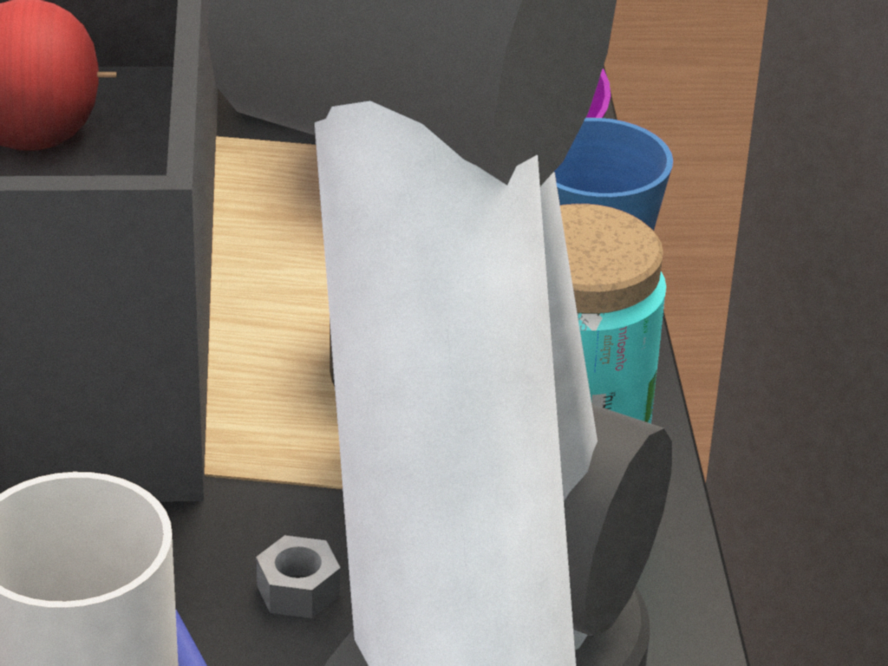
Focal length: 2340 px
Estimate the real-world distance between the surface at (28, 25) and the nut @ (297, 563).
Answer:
Close to 0.4 m.
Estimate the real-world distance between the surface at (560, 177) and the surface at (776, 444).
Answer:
Close to 0.6 m.
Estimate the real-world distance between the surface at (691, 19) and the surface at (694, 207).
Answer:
Close to 0.5 m.
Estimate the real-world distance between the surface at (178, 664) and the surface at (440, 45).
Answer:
Close to 0.4 m.
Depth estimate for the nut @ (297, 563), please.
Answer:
1.0 m from the camera.
